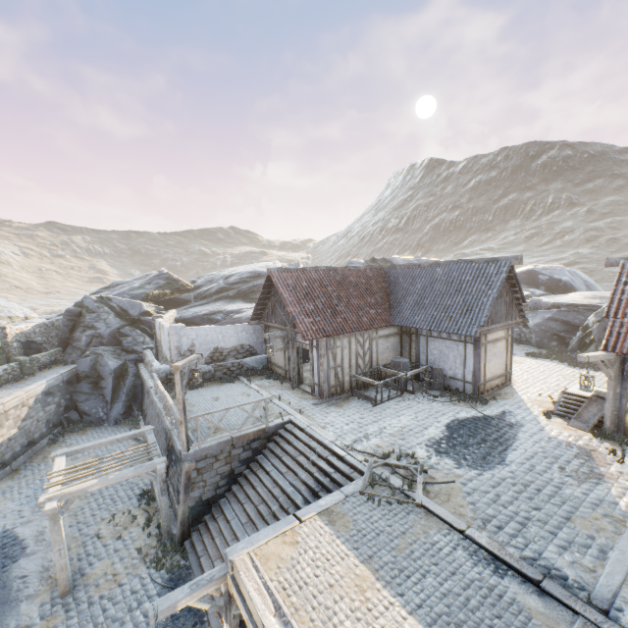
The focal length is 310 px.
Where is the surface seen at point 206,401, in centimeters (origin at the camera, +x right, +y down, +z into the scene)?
(-499, 408, 1458)

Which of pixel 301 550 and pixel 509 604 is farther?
pixel 301 550

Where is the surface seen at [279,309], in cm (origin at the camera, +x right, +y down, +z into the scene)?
(-179, -23, 1611)

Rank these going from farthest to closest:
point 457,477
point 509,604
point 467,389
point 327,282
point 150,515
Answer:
1. point 327,282
2. point 467,389
3. point 150,515
4. point 457,477
5. point 509,604

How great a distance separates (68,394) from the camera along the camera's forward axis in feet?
66.0

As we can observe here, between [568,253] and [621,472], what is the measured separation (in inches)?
2319

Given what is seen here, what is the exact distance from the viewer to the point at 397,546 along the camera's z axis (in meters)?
6.60

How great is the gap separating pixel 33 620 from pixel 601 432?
58.2 feet

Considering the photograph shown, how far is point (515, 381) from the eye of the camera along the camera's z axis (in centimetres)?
1569

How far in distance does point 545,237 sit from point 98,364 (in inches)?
3138

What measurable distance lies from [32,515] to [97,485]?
6.20m

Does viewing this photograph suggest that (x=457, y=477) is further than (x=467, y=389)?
No

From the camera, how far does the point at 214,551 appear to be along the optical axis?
32.0 feet

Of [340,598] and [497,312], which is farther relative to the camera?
[497,312]

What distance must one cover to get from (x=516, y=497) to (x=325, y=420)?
642 centimetres

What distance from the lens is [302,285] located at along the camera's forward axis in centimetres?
1538

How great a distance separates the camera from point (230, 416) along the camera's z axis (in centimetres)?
1295

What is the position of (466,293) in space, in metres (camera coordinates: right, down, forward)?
(6.83, -0.90, 14.05)

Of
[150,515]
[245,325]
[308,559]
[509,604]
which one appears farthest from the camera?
[245,325]

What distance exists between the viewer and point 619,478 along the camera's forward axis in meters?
8.36

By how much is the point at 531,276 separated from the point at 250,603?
36.0 metres

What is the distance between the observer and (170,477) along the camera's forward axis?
12.5 metres

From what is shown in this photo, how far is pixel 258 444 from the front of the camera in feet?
39.1
